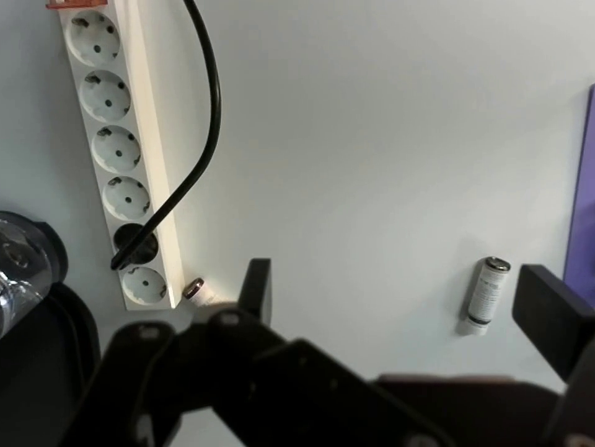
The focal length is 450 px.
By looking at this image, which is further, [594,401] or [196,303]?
[196,303]

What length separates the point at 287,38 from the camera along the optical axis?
373 millimetres

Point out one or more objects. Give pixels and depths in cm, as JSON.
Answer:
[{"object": "white power strip", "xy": [119, 149], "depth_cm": 39.0}]

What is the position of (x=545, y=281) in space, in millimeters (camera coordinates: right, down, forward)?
(77, 18, 139)

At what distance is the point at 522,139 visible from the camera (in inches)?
15.47

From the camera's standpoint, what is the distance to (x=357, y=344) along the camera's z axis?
18.70 inches

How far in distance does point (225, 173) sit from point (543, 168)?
286mm

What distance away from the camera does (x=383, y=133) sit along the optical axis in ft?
1.299

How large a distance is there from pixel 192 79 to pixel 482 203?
281mm

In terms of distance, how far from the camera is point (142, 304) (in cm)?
42.3

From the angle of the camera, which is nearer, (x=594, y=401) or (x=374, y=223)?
(x=594, y=401)

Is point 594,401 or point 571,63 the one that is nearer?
point 594,401

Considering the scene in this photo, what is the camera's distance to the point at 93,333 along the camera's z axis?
47.5 cm

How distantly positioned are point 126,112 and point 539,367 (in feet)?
1.557

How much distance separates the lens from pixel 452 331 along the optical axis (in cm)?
46.4

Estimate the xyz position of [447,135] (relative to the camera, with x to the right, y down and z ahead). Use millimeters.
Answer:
(131, -77, 394)

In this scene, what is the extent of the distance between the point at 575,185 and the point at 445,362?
21.7 cm

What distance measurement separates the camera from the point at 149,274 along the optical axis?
43.1cm
